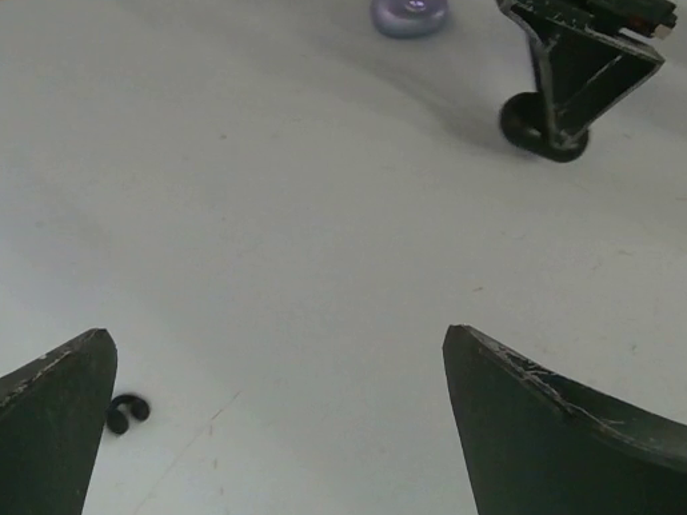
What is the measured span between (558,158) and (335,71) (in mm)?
182

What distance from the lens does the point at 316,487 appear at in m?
0.320

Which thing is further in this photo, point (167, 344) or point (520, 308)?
point (520, 308)

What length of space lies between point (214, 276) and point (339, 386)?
0.354 feet

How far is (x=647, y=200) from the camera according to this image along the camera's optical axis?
44.0cm

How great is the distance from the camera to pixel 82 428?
0.121 meters

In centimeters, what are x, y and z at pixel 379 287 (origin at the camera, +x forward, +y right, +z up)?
(38.2, 2.2, -2.0)

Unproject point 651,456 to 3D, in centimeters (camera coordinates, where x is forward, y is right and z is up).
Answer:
(7.2, 3.7, -2.4)

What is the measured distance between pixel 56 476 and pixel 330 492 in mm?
236

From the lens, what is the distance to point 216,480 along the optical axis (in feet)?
1.031

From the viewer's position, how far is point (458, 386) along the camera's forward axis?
0.142 m

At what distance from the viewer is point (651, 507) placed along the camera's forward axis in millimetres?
68

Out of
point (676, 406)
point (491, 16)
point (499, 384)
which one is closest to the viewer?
point (499, 384)

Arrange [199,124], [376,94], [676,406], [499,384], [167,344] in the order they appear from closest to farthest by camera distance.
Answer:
[499,384] < [167,344] < [676,406] < [199,124] < [376,94]

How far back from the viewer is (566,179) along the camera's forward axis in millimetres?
441

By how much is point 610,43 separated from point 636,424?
30.7 cm

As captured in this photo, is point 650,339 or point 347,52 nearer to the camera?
point 650,339

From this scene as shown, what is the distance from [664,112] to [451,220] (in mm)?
211

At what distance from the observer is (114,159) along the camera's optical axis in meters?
0.406

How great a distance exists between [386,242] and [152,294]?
16.0 centimetres

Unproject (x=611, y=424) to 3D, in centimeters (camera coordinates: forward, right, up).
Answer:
(8.8, 3.9, -2.5)

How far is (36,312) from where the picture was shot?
34.6 cm

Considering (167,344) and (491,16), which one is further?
(491,16)
